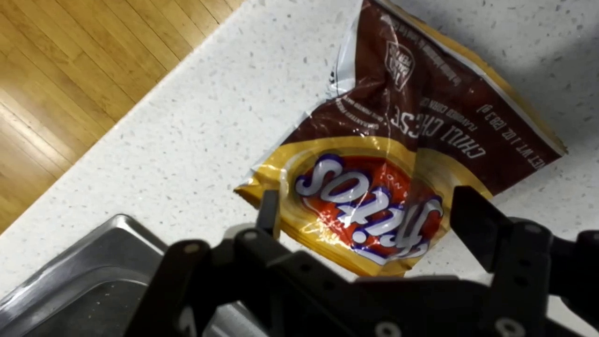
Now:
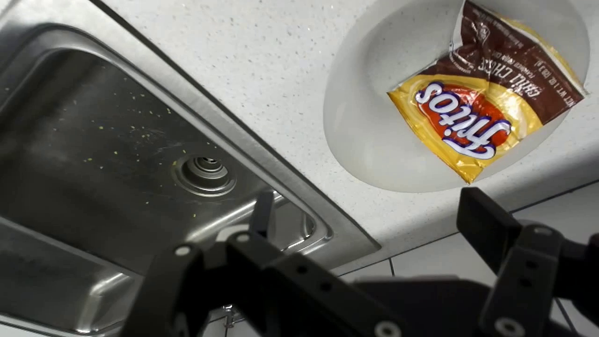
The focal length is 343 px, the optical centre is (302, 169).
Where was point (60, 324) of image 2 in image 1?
out of view
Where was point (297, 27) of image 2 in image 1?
hidden
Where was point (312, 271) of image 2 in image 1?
on the gripper
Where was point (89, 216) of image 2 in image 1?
out of view
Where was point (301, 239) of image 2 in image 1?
out of view
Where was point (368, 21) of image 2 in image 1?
hidden
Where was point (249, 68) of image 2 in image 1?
hidden
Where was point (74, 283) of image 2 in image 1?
out of view
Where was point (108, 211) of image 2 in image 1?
out of view
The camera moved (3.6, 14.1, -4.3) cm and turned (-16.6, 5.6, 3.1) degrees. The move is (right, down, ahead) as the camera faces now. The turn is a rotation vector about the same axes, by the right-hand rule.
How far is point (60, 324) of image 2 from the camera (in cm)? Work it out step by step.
In image 1: out of view, so can't triangulate
Depth by eye ≈ 75.0 cm
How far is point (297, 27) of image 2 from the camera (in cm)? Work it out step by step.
In image 1: hidden, so can't triangulate
Depth by eye ≈ 31.5 cm
